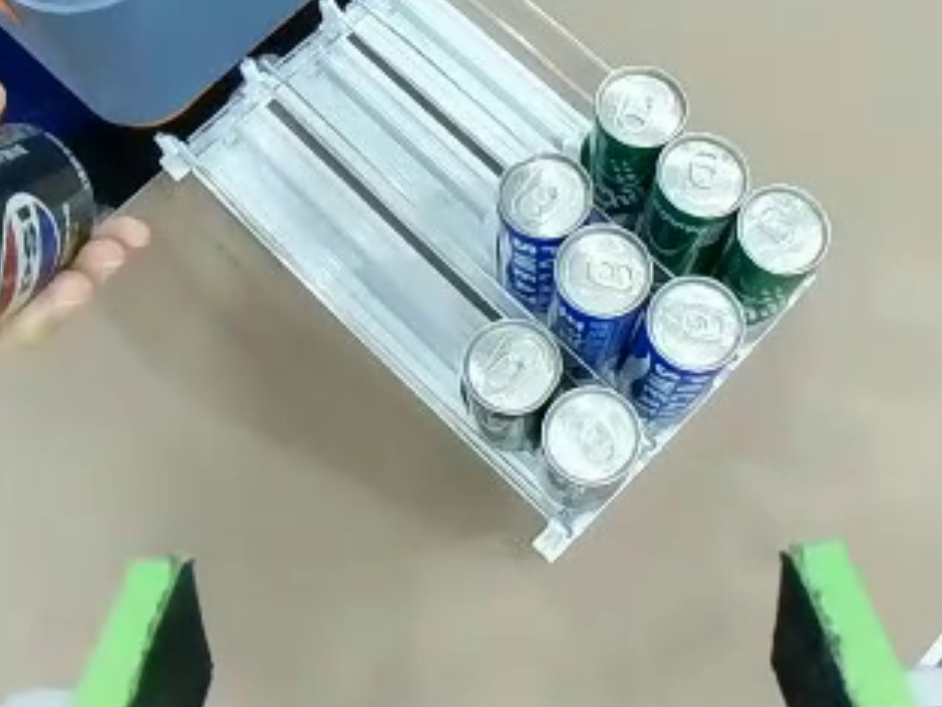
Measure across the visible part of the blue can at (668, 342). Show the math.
Real span: about 4.6 cm
Edge pixels: (642, 321), (713, 377)
Apparent span = sqrt((713 - 642)^2 + (377 - 321)^2) = 90 px
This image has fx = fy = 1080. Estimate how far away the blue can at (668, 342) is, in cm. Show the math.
Depth = focal length * real span / apparent span = 1080 * 4.6 / 90 = 55.2 cm
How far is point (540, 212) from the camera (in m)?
0.574
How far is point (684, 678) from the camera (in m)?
0.615
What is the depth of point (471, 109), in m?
0.746
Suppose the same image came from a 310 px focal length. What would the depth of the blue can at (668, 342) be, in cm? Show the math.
Depth = focal length * real span / apparent span = 310 * 4.6 / 90 = 15.8 cm
